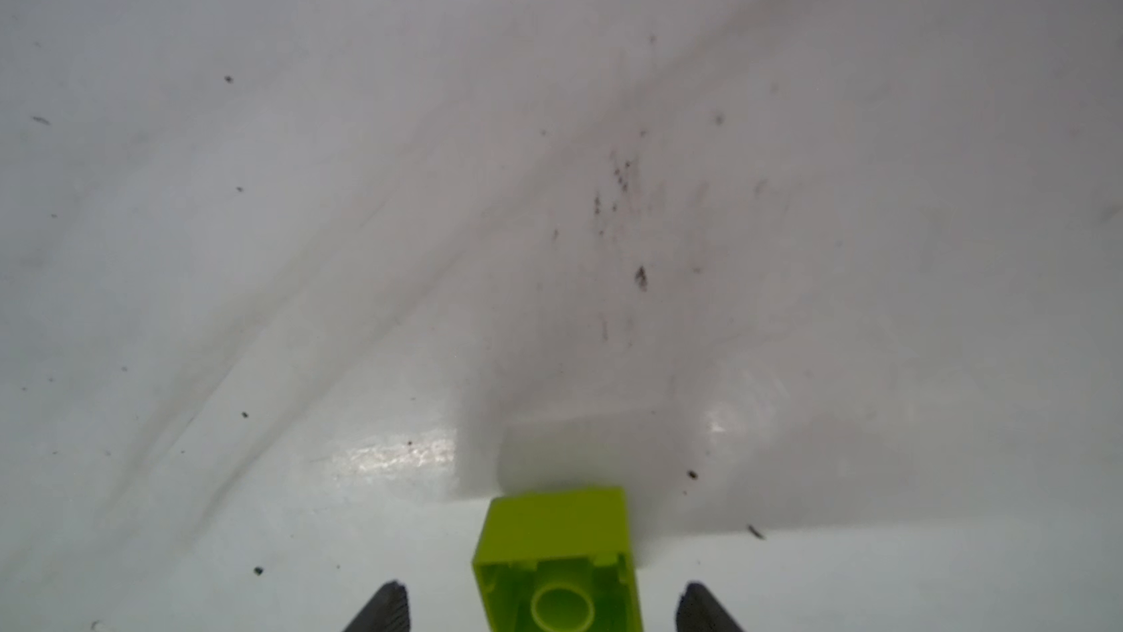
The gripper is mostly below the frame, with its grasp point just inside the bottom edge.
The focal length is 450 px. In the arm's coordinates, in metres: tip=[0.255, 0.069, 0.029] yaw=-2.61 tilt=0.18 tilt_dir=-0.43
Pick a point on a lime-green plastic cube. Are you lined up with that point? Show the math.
Lime-green plastic cube: at (553, 553)
Spot straight below the gripper: (544, 614)
Offset right in the picture ≈ 0.001 m
Offset up in the picture ≈ 0.016 m
Picture right, in the arm's axes = (cos(yaw), sin(yaw)) = (cos(-2.61), sin(-2.61)) = (-0.862, -0.507)
Picture up, in the arm's axes = (-sin(yaw), cos(yaw)) = (0.507, -0.862)
Move = offset right × picture right + offset up × picture up = 0.001 × (-0.862, -0.507) + 0.016 × (0.507, -0.862) = (0.007, -0.014) m
Target = tip + move = (0.255, 0.069) + (0.007, -0.014) = (0.262, 0.055) m
Length of the move = √(0.007² + (-0.014)²) = 0.016 m
Lined up (within 0.02 m)? 0.016 < 0.02, so yes
